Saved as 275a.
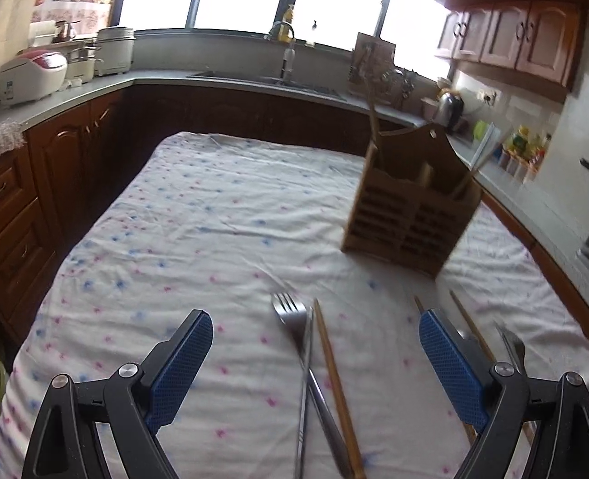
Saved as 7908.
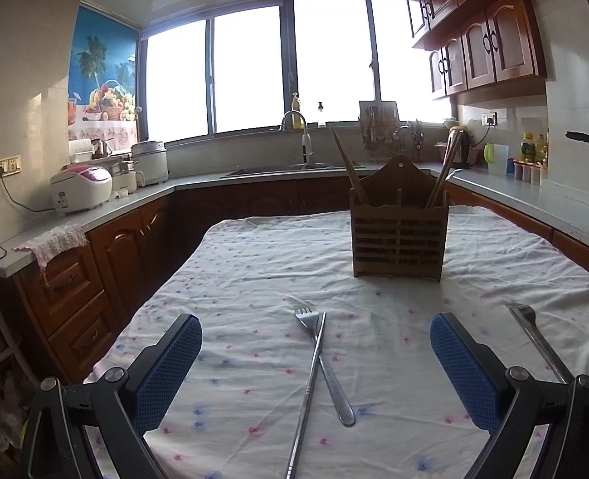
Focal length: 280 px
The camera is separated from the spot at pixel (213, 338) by 34 cm.
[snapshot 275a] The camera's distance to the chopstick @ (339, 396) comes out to 22 cm.
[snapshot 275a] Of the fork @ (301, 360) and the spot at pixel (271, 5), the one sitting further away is the spot at pixel (271, 5).
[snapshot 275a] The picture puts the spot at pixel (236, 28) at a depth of 147 cm.
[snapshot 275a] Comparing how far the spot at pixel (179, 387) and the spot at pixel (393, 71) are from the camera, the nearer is the spot at pixel (179, 387).
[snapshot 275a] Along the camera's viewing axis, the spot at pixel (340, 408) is 22 cm out.
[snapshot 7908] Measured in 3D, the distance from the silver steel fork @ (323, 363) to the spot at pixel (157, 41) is 255 cm.
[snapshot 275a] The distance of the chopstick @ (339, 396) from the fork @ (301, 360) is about 5 cm.
